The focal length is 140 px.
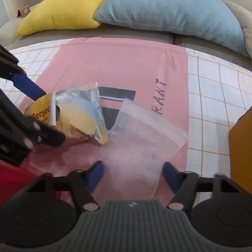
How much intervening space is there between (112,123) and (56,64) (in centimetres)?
20.6

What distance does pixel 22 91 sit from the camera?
144 millimetres

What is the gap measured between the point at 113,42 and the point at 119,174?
0.288 m

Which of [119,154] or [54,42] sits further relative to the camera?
[54,42]

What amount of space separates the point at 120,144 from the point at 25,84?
0.143 metres

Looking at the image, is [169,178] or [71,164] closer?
[169,178]

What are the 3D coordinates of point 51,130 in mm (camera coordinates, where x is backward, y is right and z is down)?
(-120, -68, 4)

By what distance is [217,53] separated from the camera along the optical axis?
31.4cm

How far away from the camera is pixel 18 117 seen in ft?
0.259

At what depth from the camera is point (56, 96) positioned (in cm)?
15.7

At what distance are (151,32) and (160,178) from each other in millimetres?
371

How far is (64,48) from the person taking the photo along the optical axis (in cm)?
30.3

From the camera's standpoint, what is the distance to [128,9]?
0.284 m

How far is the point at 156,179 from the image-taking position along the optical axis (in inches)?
6.10

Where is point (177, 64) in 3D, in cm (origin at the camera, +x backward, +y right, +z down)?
(-25.1, 9.7, -12.0)

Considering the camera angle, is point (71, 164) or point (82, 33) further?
point (82, 33)

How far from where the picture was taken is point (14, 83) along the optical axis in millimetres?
131
